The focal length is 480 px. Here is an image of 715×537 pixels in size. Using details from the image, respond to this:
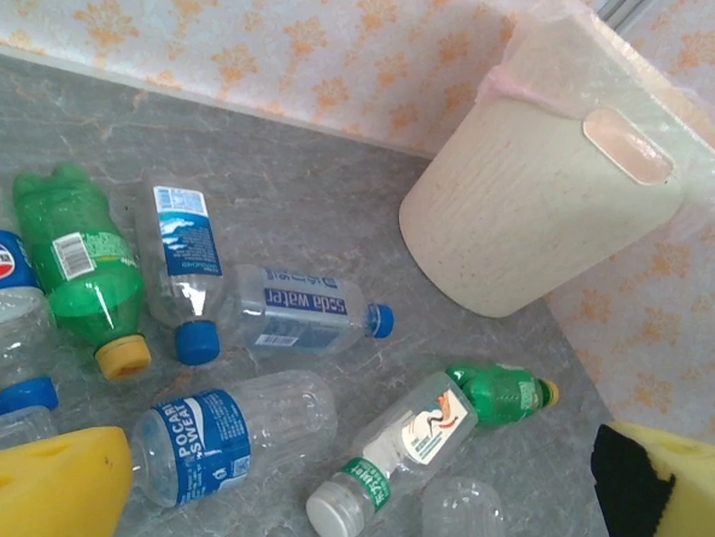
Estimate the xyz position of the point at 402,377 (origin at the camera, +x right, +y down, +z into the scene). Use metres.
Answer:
(0.044, 0.108, 0.472)

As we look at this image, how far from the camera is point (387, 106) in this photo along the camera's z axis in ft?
2.384

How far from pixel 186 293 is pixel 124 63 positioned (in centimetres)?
34.1

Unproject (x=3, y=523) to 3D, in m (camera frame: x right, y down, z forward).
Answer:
(-0.048, 0.035, 0.063)

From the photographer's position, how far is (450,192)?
548 mm

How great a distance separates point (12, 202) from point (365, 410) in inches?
12.39

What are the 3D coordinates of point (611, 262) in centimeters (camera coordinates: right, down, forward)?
(38.4, -0.9, 71.5)

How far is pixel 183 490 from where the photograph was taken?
0.265 m

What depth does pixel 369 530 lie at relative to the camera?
36.0 cm

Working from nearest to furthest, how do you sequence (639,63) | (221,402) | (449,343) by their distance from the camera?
(221,402), (449,343), (639,63)

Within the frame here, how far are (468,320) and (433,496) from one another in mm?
241

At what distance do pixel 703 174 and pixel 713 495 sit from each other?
45.4cm

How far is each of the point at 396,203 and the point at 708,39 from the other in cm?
46.3

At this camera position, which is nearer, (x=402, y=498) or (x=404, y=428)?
(x=404, y=428)

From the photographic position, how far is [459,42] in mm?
676

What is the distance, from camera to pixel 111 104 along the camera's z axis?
47.8cm

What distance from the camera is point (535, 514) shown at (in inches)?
18.14

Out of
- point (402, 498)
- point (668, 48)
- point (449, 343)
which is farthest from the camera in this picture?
point (668, 48)

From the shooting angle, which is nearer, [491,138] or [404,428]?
[404,428]

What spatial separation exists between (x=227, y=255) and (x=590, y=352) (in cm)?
58.1

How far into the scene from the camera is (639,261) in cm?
68.5

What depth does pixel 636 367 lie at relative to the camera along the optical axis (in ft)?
2.239

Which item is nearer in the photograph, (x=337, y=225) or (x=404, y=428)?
(x=404, y=428)
